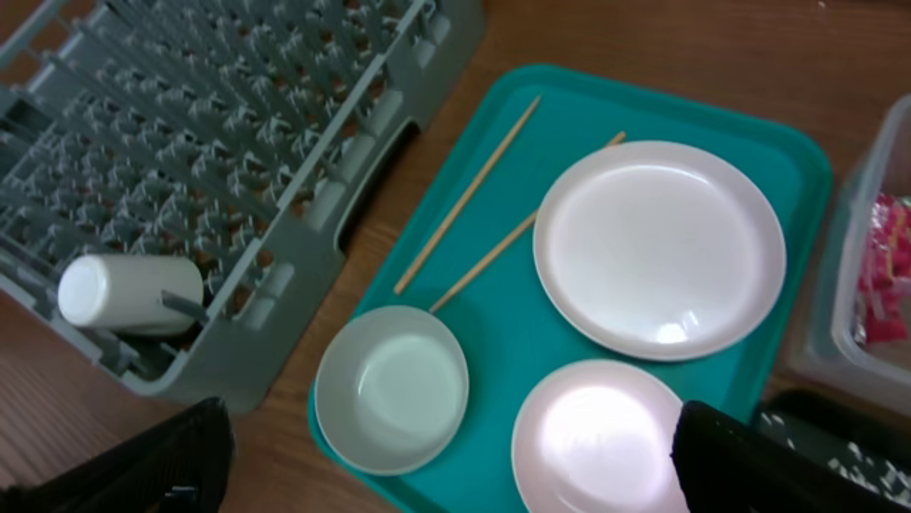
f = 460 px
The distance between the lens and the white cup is 14.4 inches.
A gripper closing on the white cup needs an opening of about 2.5 inches.
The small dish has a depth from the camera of 12.8 inches.
